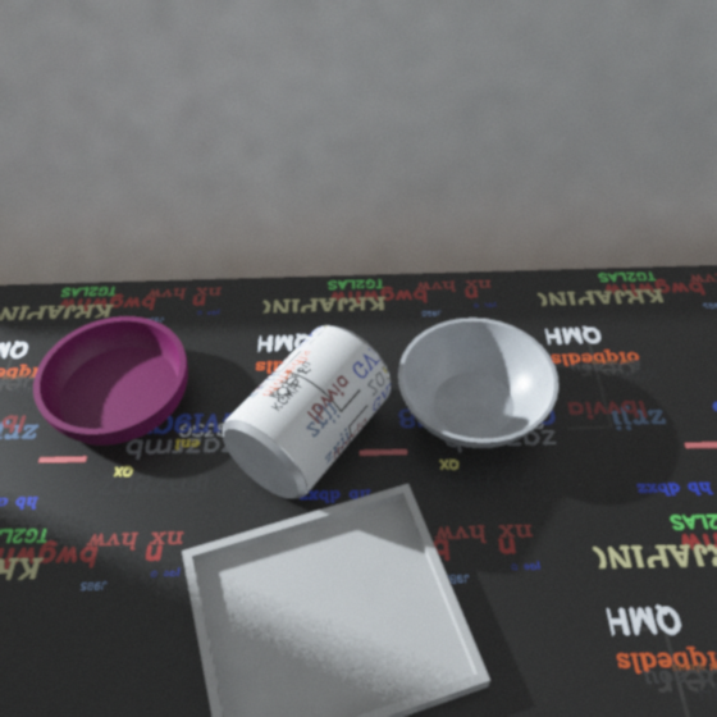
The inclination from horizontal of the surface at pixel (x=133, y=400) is 0°.
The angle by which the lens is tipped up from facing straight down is 40°.
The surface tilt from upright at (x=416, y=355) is 23°.
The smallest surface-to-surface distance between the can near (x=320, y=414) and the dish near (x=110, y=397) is 6 centimeters.
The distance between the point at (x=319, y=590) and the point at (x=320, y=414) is 12 centimeters.
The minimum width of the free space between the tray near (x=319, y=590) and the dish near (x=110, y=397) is 10 centimeters.
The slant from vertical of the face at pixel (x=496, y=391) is 89°.
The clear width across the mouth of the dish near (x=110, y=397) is 11 centimeters.
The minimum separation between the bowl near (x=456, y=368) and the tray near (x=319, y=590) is 4 centimeters.
